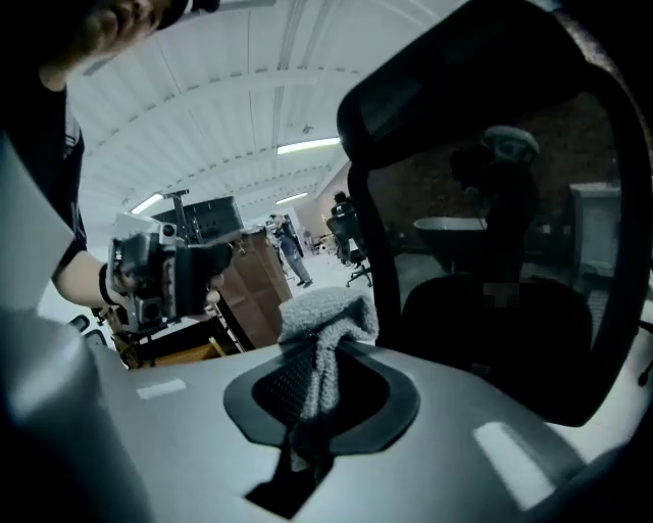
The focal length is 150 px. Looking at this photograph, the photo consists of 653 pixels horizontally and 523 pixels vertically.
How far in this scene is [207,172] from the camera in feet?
7.21

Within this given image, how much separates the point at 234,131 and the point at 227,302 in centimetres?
254.9

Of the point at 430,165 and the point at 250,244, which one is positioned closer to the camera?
the point at 430,165

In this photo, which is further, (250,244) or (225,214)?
(225,214)

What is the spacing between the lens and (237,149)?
6.925 ft

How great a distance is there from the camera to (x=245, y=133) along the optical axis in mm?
1827

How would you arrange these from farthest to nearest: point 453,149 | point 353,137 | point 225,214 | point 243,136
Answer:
1. point 243,136
2. point 225,214
3. point 353,137
4. point 453,149

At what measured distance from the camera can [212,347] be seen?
51.0cm

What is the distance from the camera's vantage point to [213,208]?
128.4cm

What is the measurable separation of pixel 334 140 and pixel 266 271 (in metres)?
2.76

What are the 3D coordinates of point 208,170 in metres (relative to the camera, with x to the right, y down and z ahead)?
(-2.215, -1.699, 2.193)

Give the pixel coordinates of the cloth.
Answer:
(328, 325)

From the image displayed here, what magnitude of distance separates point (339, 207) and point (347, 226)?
10.50 inches

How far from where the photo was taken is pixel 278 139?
2.31 m

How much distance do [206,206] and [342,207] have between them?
156.4 cm

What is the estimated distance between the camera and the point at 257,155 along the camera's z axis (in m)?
2.47

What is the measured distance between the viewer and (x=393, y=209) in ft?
0.86

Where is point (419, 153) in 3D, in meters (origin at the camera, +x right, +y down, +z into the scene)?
(0.142, -0.166, 0.188)
